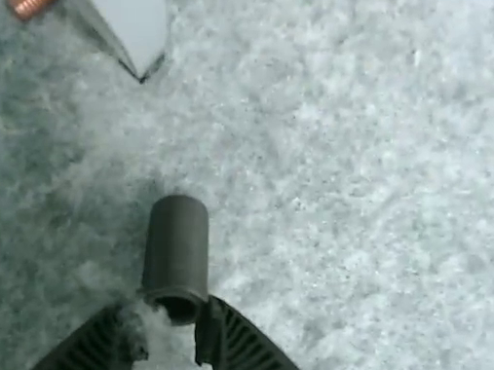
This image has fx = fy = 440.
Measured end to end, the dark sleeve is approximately four centimetres.
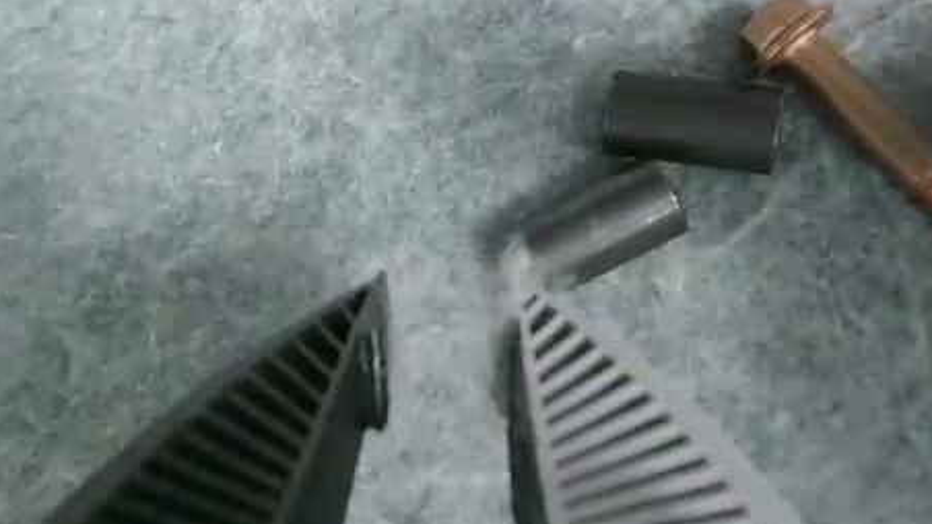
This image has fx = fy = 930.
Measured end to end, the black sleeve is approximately three centimetres.
